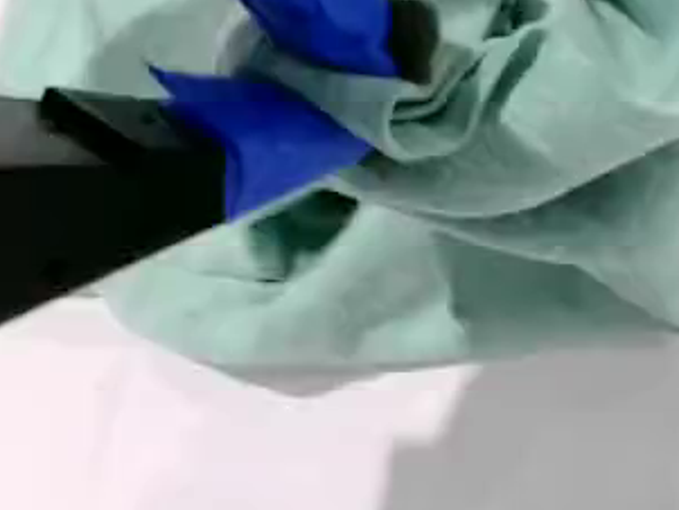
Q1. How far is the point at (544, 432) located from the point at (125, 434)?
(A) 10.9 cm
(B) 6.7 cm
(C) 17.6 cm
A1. A

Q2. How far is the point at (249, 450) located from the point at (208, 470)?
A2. 1.3 cm.

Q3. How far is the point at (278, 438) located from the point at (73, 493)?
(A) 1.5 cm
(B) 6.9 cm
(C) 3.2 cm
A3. B

